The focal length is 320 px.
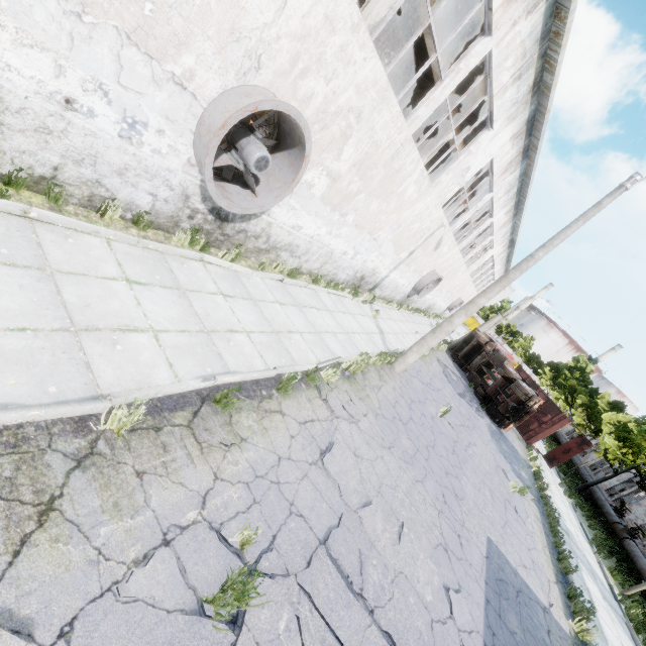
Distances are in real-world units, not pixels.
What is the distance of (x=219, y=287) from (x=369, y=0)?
29.3 ft

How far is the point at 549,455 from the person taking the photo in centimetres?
2248

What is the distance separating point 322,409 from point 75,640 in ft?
15.3

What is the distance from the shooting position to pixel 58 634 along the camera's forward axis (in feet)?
7.27

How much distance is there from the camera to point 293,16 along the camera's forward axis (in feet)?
16.5

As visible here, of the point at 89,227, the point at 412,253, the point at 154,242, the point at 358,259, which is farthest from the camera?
the point at 412,253

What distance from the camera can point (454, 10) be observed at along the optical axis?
31.1ft

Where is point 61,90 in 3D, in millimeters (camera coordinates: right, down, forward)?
(-3386, -3008, 4176)

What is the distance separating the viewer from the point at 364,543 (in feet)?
15.9

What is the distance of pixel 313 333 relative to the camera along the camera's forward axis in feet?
29.0

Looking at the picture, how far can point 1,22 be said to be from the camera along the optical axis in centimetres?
348

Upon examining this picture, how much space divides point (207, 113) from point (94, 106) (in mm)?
1584

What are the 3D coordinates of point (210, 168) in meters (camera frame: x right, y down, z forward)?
(-1.91, -2.63, 5.48)

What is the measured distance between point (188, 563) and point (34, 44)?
5900mm

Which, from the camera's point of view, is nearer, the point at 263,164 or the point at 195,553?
the point at 195,553

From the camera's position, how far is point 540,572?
889 cm

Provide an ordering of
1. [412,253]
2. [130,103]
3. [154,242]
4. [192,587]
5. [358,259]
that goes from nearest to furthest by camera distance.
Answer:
[192,587], [130,103], [154,242], [358,259], [412,253]

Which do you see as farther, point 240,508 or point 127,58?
point 127,58

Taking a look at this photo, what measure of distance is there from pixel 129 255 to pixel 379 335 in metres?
10.1

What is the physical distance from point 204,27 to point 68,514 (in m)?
6.02

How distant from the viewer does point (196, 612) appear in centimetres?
285

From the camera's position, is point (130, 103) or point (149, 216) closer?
point (130, 103)

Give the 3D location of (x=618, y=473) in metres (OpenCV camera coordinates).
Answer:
(18.65, 9.53, 20.41)
